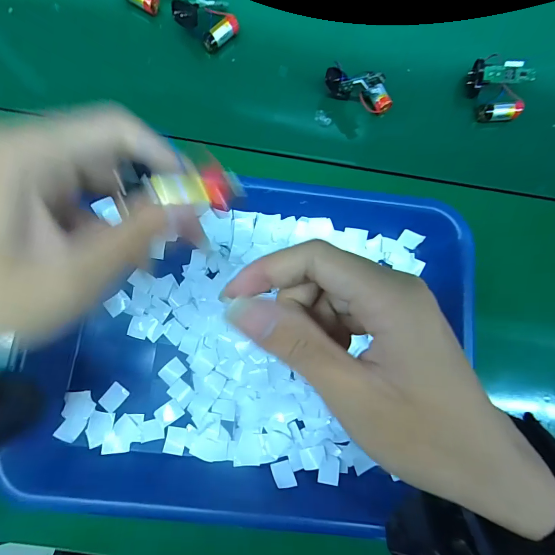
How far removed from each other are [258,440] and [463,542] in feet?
0.492

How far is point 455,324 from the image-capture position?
0.266 meters

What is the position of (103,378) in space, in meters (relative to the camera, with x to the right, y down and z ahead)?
(-0.139, 0.081, 0.269)

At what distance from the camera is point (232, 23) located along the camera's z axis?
32.0 cm

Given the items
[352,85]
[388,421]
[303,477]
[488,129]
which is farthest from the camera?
[488,129]

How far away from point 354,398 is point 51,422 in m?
0.245

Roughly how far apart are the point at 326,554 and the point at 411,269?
9.15 inches

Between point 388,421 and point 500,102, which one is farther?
point 500,102

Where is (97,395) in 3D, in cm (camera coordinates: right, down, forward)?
(-14.3, 9.4, 26.7)

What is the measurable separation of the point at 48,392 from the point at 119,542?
0.125m

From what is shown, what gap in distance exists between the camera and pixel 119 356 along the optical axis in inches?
10.73

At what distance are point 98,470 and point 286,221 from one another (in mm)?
243

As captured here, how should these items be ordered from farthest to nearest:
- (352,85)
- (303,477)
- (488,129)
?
1. (488,129)
2. (352,85)
3. (303,477)

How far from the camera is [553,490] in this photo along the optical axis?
0.139 meters

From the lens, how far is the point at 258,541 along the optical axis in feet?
0.862

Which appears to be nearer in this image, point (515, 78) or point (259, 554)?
point (259, 554)

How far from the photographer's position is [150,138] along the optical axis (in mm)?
148

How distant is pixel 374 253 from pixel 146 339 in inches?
8.13

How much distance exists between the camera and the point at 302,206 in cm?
27.8

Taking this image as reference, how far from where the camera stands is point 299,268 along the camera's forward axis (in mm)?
140

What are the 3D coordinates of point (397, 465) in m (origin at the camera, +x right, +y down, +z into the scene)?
(0.046, 0.072, 0.129)

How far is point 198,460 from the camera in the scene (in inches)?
10.24

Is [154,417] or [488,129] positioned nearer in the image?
[154,417]
